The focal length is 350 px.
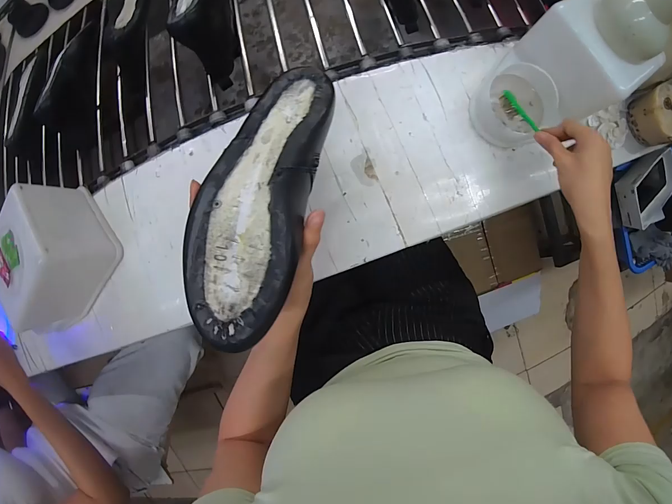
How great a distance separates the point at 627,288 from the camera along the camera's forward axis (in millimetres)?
1130

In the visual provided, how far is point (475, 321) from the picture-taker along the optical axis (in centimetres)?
49.5

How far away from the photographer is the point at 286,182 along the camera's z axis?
25.8 centimetres

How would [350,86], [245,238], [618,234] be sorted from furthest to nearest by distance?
[618,234] > [350,86] > [245,238]

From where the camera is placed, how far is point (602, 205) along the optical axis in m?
0.26

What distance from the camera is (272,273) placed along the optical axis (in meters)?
0.24

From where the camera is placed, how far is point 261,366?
342mm

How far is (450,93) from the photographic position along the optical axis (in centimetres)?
39.9

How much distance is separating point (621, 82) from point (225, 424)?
583 millimetres

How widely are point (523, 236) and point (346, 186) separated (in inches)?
28.14

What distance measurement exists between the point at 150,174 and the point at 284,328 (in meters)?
0.29

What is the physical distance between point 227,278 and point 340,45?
0.56 metres

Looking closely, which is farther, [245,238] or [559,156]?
[559,156]

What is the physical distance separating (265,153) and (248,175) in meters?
0.02

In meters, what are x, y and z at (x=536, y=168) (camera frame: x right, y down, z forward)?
(0.264, -0.110, 0.395)

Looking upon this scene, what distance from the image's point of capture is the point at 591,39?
0.24m

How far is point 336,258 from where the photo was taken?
421 millimetres

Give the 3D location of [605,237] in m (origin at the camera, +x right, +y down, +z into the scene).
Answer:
(0.260, -0.011, 0.264)

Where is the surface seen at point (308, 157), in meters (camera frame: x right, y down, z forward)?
(-0.024, -0.077, 0.278)

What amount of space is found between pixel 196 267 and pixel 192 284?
0.042 ft

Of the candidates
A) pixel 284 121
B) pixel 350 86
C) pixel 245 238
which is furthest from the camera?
pixel 350 86
